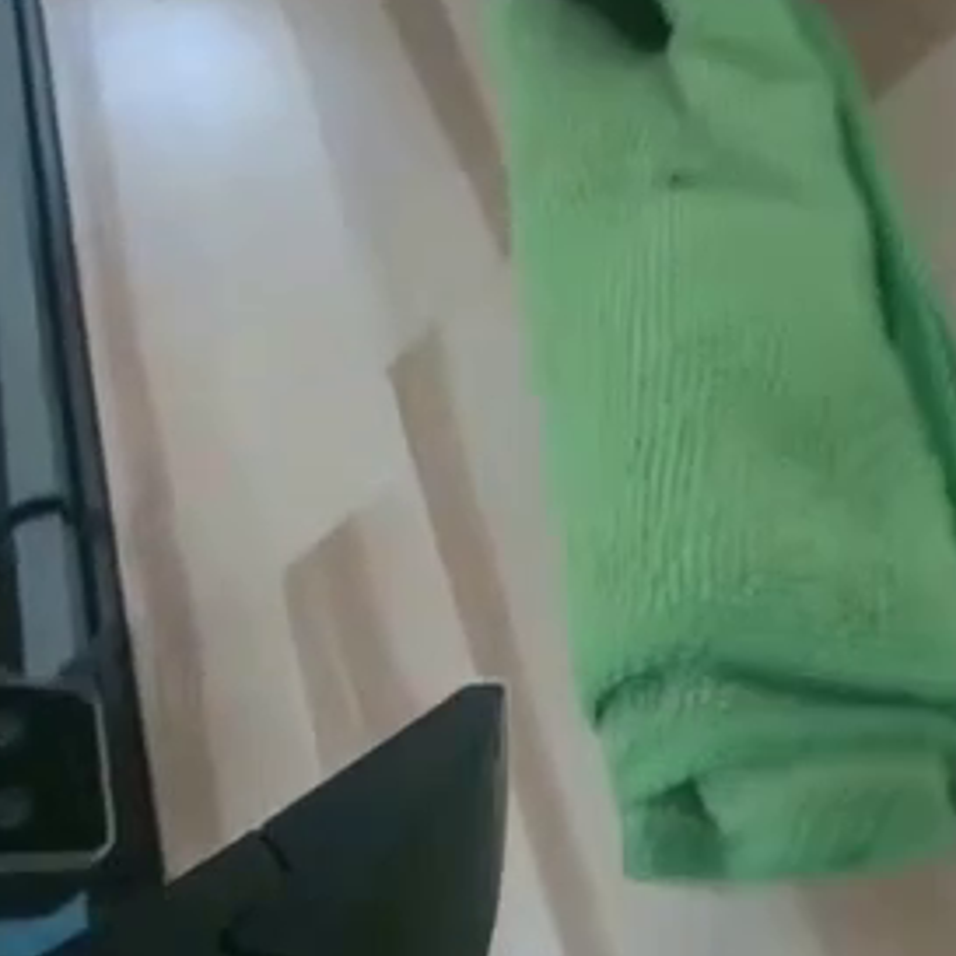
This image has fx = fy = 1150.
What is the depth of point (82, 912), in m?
0.25
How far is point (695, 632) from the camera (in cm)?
13.8
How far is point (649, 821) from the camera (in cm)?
14.3
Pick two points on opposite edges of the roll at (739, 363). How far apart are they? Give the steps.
Physical size ≈ 5.8 cm
Edge pixels: (544, 401), (946, 325)
Size in the image = √((946 − 544)² + (401 − 325)²) = 409 px
